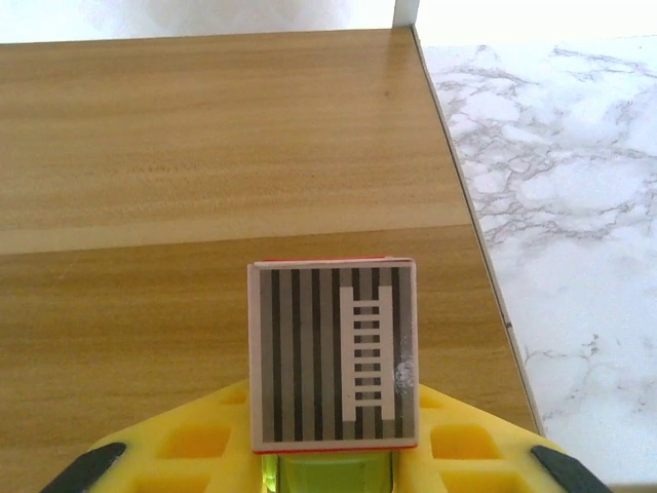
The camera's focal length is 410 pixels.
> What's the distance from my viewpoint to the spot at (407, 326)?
0.065m
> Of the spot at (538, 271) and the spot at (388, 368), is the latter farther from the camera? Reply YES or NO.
NO
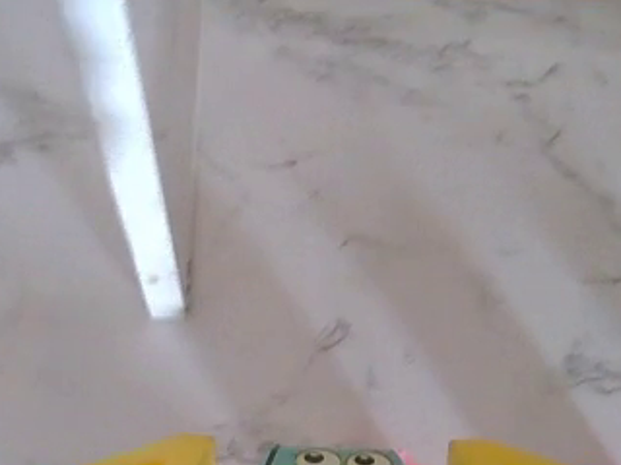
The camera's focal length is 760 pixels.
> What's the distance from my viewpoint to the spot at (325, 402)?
0.252m
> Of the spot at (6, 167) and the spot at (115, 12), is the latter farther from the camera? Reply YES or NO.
NO
